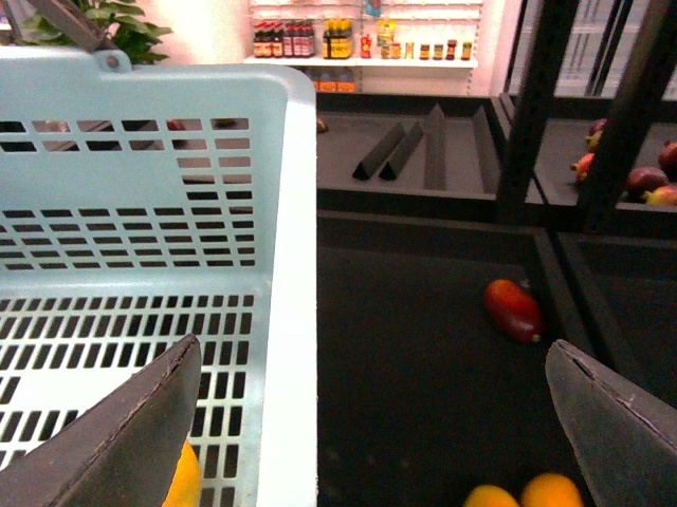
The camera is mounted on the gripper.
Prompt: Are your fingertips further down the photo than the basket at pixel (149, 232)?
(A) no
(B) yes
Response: (B)

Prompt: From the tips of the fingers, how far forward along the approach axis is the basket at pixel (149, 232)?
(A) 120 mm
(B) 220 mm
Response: (B)

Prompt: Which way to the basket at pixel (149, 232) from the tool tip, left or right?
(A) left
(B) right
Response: (A)

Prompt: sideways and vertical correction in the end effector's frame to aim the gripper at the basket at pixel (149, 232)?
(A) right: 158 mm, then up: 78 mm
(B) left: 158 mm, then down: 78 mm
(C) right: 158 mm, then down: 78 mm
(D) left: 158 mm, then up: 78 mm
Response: (B)

